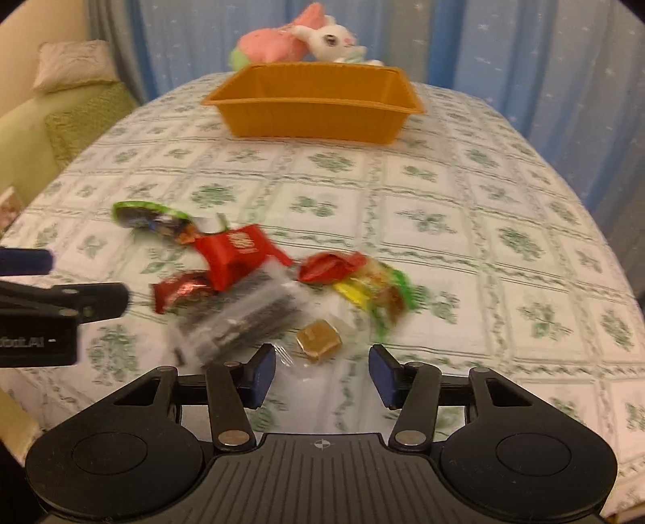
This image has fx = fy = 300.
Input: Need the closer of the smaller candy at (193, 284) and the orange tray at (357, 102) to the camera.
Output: The nearer one is the smaller candy.
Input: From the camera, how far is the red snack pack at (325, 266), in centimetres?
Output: It's roughly 19.0 cm from the lens.
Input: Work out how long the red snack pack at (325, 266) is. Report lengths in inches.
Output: close to 1.5 in
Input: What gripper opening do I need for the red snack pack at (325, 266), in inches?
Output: 0.8 in, roughly.
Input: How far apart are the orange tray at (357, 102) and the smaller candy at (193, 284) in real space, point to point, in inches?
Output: approx 10.1 in
